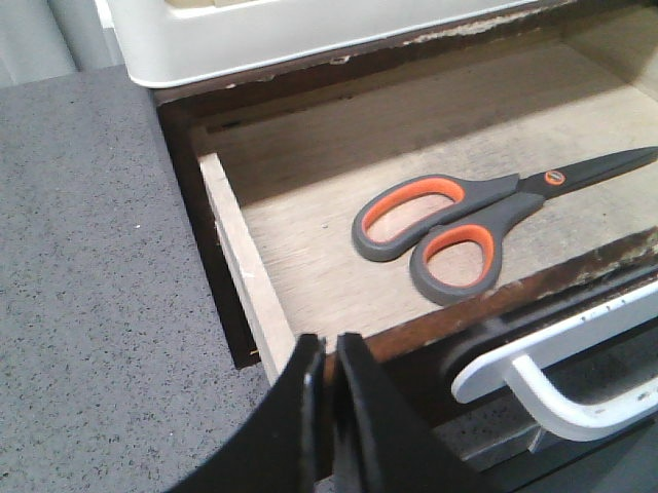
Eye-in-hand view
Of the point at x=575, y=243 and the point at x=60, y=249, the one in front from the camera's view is the point at x=575, y=243.
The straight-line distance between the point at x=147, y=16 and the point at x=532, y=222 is 22 centimeters.
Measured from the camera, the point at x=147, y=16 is 20 centimeters away.
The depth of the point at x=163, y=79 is 21 centimeters.
